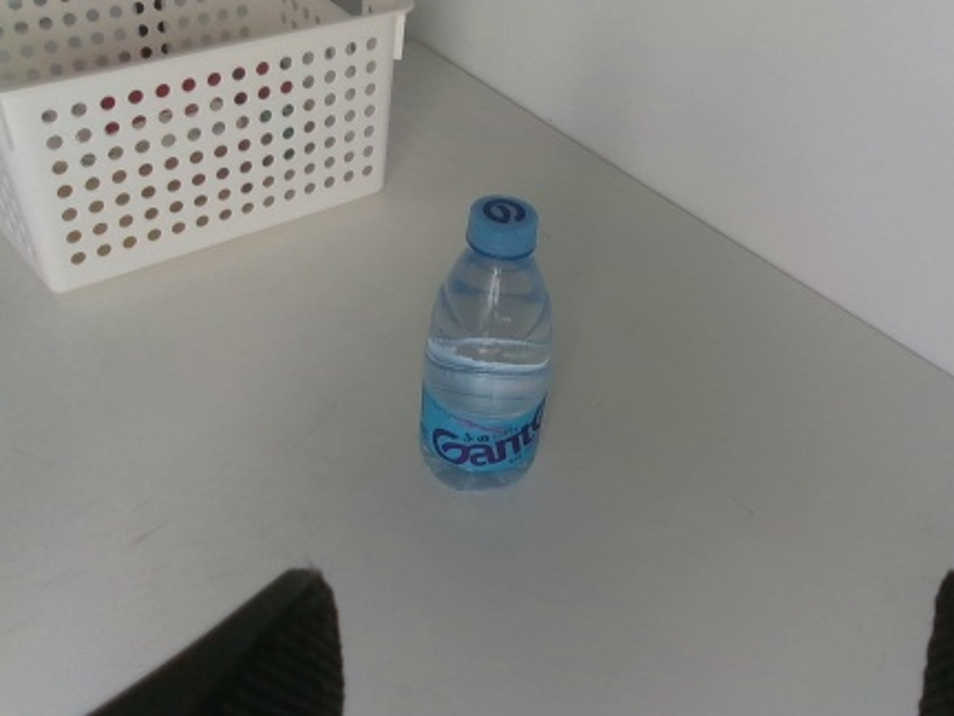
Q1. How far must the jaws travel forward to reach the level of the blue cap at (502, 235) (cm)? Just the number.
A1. 33.4

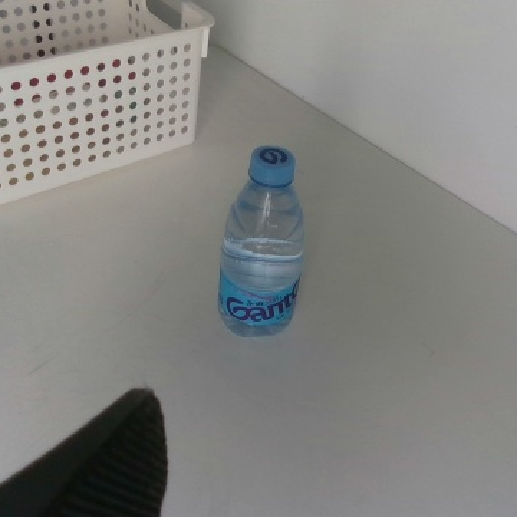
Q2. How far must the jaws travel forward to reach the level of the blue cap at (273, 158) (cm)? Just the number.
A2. 34.8

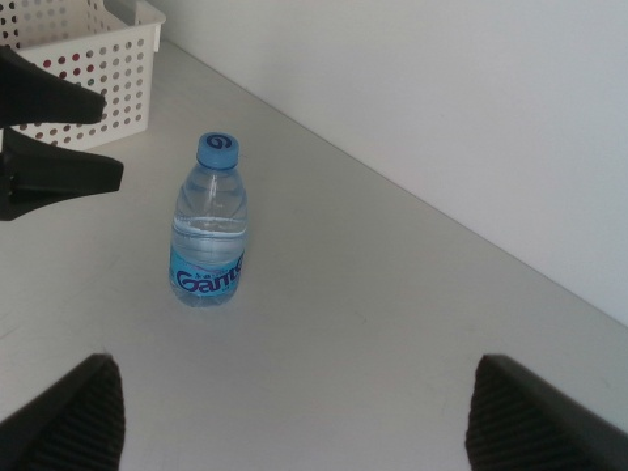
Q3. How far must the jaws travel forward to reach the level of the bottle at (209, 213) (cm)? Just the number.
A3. 33.8

